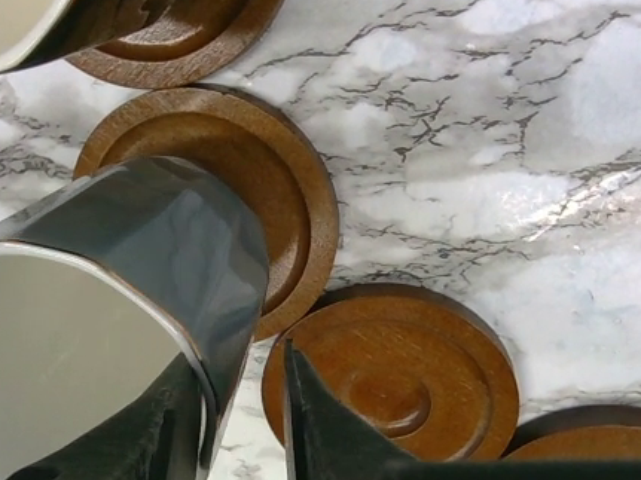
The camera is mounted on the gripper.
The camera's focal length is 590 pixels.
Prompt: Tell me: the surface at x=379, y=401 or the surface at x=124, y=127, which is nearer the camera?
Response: surface at x=124, y=127

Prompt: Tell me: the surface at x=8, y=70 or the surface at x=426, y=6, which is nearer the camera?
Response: surface at x=8, y=70

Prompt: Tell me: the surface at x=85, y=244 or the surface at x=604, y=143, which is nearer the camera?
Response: surface at x=85, y=244

